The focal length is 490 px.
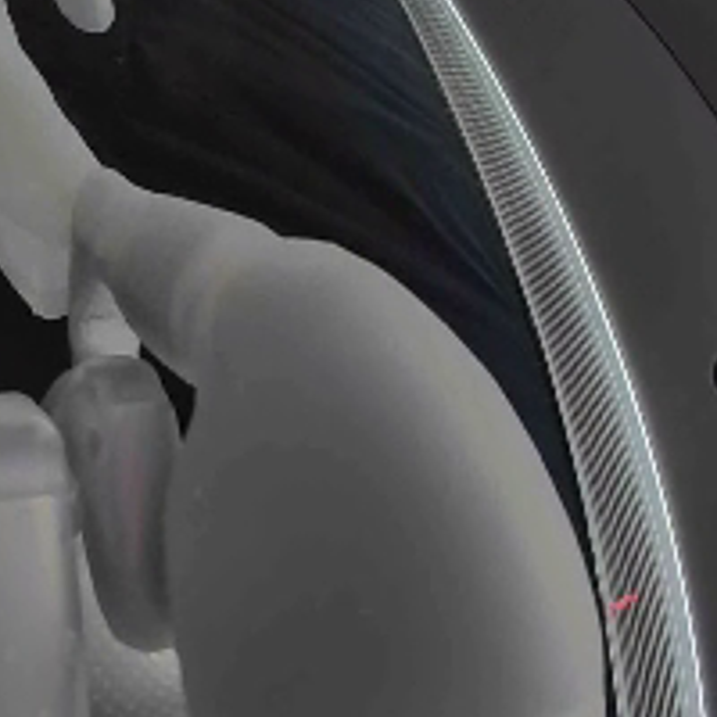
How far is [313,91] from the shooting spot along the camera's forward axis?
1.260m

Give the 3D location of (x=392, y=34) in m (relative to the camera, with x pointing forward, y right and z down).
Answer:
(1.861, 0.193, -1.056)

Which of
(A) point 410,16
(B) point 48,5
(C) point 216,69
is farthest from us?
(A) point 410,16

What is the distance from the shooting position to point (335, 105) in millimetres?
1306

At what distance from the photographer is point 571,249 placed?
1.486 metres

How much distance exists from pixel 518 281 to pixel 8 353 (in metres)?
1.511

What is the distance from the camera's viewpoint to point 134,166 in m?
0.757

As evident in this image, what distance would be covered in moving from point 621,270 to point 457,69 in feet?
3.081

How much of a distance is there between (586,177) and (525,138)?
0.870 ft

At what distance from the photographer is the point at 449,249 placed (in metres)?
1.407

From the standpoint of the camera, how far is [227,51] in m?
1.079

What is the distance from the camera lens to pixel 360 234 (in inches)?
44.76

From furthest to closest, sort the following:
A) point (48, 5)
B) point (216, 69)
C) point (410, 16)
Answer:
point (410, 16), point (216, 69), point (48, 5)

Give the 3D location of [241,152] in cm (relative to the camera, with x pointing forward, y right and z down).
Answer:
(96.9, -23.4, -35.3)

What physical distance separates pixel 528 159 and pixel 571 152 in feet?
0.514

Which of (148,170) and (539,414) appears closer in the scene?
(148,170)

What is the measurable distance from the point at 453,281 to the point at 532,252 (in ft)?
1.328

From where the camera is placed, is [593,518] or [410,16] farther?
[410,16]

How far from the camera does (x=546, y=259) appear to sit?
1.544m

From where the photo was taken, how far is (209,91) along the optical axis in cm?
97.8

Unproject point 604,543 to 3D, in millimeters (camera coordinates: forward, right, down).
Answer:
(1282, 705, 398)

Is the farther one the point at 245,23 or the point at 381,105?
the point at 381,105

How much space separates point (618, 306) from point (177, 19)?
53.33 inches
